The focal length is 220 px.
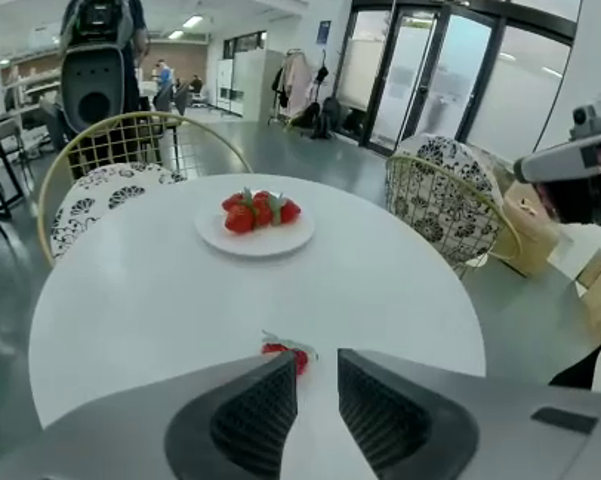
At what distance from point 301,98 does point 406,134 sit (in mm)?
1971

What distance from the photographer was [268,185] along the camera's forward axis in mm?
401

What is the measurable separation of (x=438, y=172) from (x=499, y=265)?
1.796 m

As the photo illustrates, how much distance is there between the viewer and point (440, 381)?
5.9 centimetres

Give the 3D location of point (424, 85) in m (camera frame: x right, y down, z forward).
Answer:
(1.809, -2.347, 2.679)

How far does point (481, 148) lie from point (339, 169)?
80.72 inches

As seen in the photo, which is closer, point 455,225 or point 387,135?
point 455,225

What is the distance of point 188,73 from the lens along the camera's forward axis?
422.7 centimetres

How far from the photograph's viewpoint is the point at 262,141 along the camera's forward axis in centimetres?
321.9

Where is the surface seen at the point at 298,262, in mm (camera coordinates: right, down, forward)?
(-3, 26, 248)

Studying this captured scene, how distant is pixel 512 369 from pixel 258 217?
1.513 meters

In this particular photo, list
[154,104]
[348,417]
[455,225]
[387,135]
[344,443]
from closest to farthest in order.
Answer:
[348,417] < [344,443] < [455,225] < [154,104] < [387,135]

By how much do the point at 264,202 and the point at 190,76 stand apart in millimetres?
6032

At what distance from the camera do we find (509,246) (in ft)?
4.756

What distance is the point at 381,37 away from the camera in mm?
2810

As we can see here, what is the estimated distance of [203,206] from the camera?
302mm

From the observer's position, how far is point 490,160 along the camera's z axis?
236.2 centimetres

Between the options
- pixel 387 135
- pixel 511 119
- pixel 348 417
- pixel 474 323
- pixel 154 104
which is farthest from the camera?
pixel 387 135

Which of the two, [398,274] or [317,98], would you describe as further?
[317,98]

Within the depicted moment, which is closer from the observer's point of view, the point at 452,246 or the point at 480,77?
the point at 452,246

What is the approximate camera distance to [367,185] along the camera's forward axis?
2.436m

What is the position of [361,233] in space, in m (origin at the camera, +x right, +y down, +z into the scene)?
(0.090, -0.010, 0.318)

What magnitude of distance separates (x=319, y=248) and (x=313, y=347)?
132 millimetres
